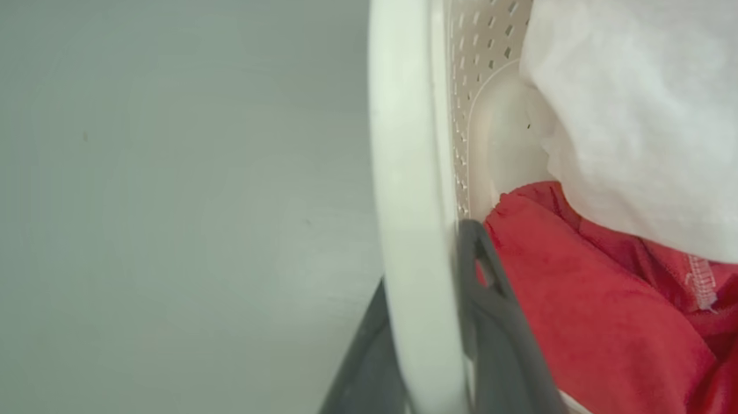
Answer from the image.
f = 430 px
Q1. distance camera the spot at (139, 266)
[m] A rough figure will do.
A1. Roughly 0.27 meters from the viewpoint.

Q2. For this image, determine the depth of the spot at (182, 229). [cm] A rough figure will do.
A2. Estimated at 27 centimeters.

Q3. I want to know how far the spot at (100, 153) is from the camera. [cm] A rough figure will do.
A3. Estimated at 28 centimeters.

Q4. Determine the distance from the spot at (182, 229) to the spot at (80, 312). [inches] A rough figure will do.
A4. Roughly 3 inches in a straight line.

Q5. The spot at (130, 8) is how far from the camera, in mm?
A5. 291 millimeters.

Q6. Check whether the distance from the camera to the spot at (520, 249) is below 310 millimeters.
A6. Yes

